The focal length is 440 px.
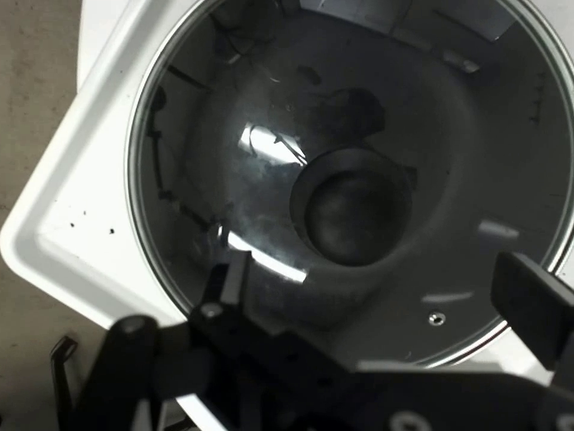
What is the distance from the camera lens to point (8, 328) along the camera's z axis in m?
1.37

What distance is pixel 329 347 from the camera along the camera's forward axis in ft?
1.05

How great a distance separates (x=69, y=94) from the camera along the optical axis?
112.6cm

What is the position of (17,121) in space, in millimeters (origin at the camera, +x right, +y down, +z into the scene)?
(-708, -246, 1158)

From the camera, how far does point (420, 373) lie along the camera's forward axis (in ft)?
0.32

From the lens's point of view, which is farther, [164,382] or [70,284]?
[70,284]

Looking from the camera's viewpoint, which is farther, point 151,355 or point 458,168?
point 458,168

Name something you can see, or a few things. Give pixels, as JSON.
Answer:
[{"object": "knob", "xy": [357, 219]}]

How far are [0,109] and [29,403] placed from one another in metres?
0.96

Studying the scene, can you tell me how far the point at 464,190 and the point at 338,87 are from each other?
0.12 meters

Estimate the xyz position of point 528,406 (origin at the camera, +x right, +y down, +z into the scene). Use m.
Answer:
(0.047, 0.038, 0.086)

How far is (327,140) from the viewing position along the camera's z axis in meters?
0.33

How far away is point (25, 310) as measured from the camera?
134.7 cm

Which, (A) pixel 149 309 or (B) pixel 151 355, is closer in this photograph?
(B) pixel 151 355

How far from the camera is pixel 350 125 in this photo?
12.95 inches

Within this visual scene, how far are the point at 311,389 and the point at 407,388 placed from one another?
2.1cm

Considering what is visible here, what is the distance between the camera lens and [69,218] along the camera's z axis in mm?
379

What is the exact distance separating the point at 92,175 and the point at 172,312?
140mm
